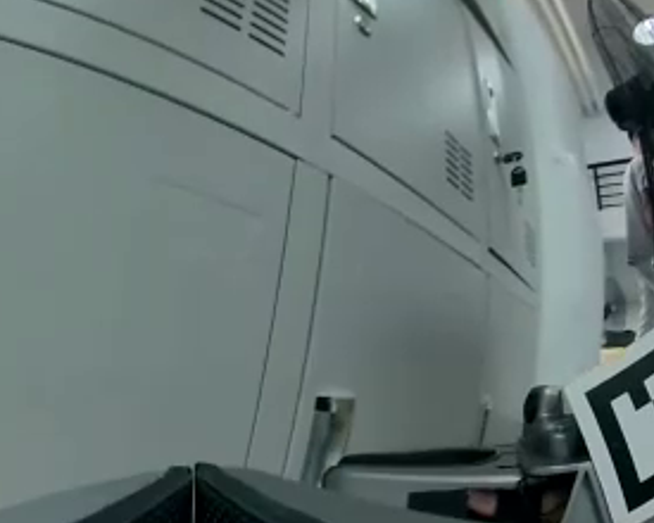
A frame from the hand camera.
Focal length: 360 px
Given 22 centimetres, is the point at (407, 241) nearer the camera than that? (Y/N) N.
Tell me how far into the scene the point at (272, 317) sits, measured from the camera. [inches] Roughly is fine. 8 inches.
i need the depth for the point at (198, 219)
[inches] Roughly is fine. 7 inches.
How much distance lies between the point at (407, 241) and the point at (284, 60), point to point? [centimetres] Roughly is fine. 17 centimetres.
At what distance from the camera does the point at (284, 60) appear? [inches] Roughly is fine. 9 inches.
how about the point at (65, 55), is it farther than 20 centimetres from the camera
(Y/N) N.
